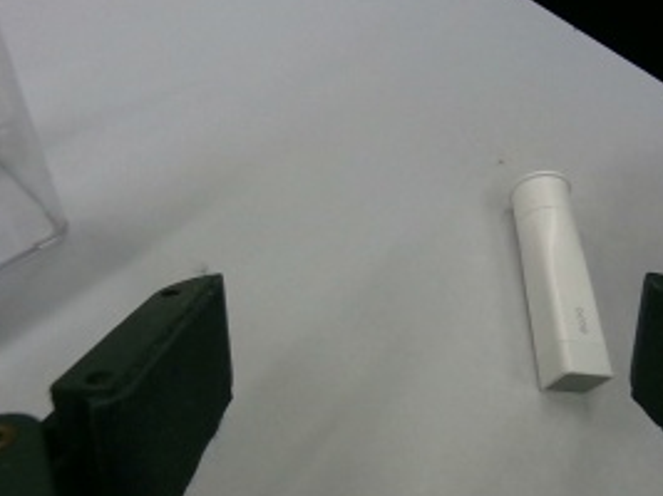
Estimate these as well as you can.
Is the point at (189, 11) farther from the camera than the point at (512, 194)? yes
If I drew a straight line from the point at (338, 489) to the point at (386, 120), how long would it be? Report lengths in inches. 6.8 inches
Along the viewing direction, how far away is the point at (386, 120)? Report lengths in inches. 10.4 inches
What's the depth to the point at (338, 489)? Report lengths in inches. 6.3 inches
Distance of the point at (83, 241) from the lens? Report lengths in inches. 7.8 inches
